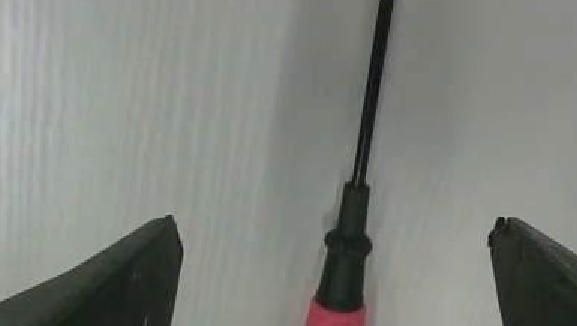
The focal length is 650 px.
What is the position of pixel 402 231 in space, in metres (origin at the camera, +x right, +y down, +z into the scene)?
(0.043, 0.025, 0.239)

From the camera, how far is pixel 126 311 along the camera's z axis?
4.50 inches

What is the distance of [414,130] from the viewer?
0.23 m

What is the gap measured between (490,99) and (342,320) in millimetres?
95

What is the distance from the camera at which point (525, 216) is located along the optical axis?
0.790ft

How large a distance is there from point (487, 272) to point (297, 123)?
0.10 meters

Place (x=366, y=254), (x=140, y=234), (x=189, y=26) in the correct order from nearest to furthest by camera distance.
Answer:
(x=140, y=234)
(x=189, y=26)
(x=366, y=254)

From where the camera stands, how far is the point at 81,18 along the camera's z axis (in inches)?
8.18

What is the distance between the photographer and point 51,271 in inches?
9.19

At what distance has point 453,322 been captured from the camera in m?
0.25

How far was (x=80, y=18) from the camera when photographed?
0.682ft

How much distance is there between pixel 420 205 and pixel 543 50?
2.79 inches

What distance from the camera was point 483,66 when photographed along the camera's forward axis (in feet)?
0.73

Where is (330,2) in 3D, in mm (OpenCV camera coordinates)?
(14, -53, 212)

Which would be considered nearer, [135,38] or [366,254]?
[135,38]

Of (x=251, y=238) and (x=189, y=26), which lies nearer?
(x=189, y=26)

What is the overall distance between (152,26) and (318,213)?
8.6 centimetres

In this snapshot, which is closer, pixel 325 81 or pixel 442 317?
pixel 325 81

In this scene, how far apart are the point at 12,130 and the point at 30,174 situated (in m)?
0.02

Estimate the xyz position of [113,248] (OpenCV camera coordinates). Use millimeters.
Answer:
(-32, 16, 123)

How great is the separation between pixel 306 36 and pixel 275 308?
10.2 centimetres

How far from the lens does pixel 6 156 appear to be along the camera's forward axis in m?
0.22

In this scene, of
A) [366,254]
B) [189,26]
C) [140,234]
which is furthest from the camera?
[366,254]
